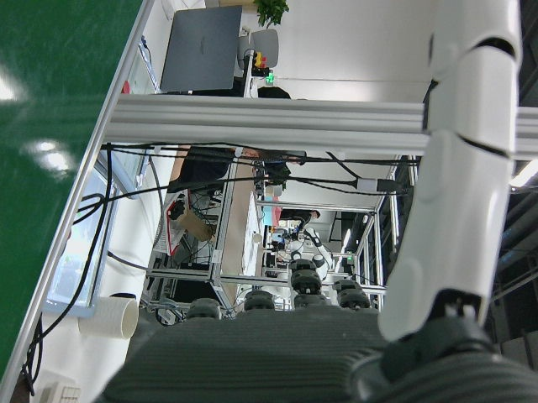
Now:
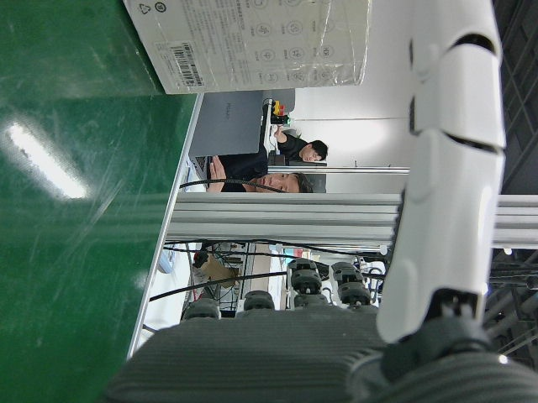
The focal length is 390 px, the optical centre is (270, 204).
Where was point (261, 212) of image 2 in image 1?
[221, 115]
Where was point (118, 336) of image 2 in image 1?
[54, 180]
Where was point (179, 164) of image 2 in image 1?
[130, 42]
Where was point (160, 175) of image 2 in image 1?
[107, 40]
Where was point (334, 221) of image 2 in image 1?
[294, 124]
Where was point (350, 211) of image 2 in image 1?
[310, 116]
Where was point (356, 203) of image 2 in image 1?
[317, 109]
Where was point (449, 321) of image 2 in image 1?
moved
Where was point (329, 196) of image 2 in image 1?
[291, 101]
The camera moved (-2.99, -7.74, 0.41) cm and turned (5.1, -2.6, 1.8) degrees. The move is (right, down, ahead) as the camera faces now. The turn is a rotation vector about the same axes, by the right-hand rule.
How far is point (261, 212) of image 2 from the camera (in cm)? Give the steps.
Match in image 1: (221, 115)
Lens distortion: small
Without the rotation = (221, 115) rotated by (-5.1, 2.6, -1.8) degrees = (237, 152)
Parallax in y = 152 - 212 = -60 px
Pixels from centre = 152 - 204 = -52 px
Depth = (focal length * move down - pixels from centre * move ahead) / parallax = (390 * (-7.74) - (-52) * 0.41) / (-60) = (-3018.6 - (-21.32)) / (-60) = -2997.28 / (-60) = 50.0 cm
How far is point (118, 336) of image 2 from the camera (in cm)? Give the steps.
Match in image 1: (54, 180)
Lens distortion: small
Without the rotation = (54, 180) rotated by (-5.1, 2.6, -1.8) degrees = (77, 221)
Parallax in y = 221 - 336 = -115 px
Pixels from centre = 221 - 204 = 17 px
Depth = (focal length * move down - pixels from centre * move ahead) / parallax = (390 * (-7.74) - 17 * 0.41) / (-115) = (-3018.6 - 6.97) / (-115) = -3025.57 / (-115) = 26.3 cm
